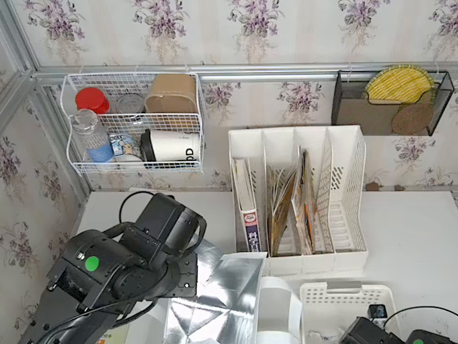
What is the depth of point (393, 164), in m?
1.211
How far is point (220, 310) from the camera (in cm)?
95.5
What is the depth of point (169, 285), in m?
0.519
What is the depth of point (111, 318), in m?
0.409
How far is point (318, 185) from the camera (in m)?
1.127
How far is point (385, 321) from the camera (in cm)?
74.7
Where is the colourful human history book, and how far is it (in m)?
(305, 221), 0.912 m
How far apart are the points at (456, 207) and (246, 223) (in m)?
0.690
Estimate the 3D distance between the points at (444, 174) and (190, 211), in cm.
101.0
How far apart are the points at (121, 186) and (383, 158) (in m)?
0.806
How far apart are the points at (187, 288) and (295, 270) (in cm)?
46.0
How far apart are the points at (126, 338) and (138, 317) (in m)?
0.453
